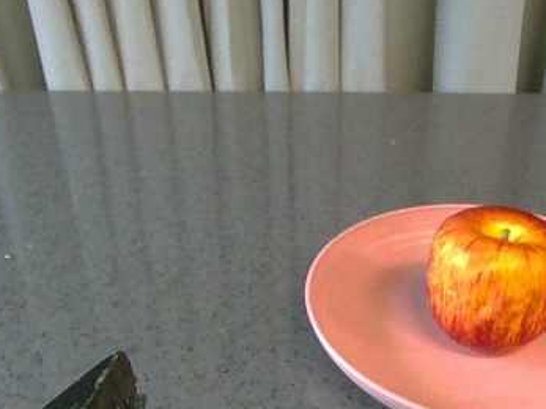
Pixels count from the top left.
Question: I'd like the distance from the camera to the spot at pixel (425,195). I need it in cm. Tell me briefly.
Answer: Depth: 48.8 cm.

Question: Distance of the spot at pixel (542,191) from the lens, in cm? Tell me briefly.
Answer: That's 49.0 cm.

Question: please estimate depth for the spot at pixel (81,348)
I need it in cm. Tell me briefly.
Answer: Roughly 34.2 cm from the viewpoint.

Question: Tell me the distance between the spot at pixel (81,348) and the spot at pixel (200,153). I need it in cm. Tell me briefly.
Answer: Looks like 26.9 cm.

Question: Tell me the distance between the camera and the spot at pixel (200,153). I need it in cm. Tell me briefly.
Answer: I'd say 57.9 cm.

